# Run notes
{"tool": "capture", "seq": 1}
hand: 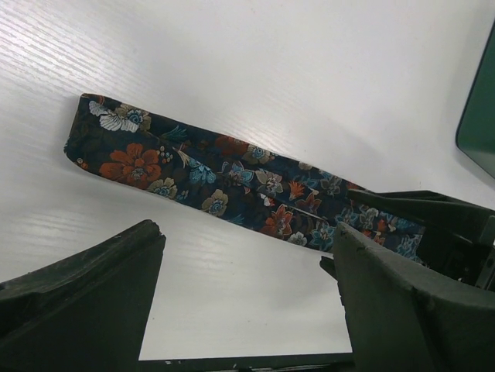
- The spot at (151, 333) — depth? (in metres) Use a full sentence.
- Along the camera's viewing axis, the spot at (151, 333) is 0.258 m out.
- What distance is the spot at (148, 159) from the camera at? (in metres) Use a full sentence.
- The camera depth at the spot at (148, 159) is 0.217 m.
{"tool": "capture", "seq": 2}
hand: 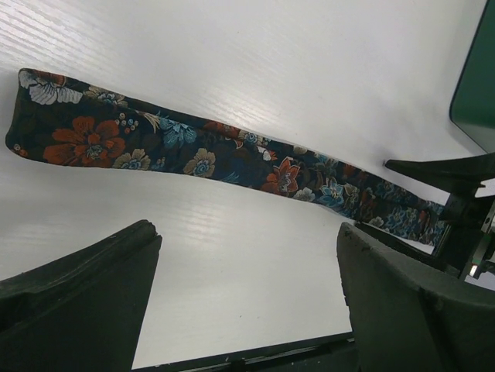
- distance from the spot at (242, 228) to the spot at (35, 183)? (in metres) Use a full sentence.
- The distance separating the spot at (242, 228) and the spot at (35, 183) is roughly 0.149 m.
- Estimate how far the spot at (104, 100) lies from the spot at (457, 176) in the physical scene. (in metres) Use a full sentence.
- The segment joining the spot at (457, 176) and the spot at (104, 100) has a length of 0.311 m.
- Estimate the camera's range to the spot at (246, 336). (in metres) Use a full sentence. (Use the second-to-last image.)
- The z-distance from the camera to the spot at (246, 336) is 0.318 m.
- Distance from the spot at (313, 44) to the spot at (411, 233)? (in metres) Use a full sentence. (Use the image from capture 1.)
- The distance from the spot at (411, 233) to the spot at (313, 44) is 0.266 m.
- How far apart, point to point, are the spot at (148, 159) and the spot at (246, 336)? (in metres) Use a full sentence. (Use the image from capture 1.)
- The Euclidean distance from the spot at (148, 159) to the spot at (246, 336) measures 0.200 m.
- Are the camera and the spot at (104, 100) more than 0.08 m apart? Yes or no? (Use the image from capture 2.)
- Yes
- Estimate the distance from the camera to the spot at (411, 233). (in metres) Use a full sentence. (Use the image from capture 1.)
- The spot at (411, 233) has a depth from the camera of 0.414 m.
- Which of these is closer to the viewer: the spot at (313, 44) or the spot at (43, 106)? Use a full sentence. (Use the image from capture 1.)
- Of the spot at (313, 44) and the spot at (43, 106), the one in front from the camera's view is the spot at (43, 106).
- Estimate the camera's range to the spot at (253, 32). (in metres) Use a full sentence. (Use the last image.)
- Along the camera's viewing axis, the spot at (253, 32) is 0.232 m out.
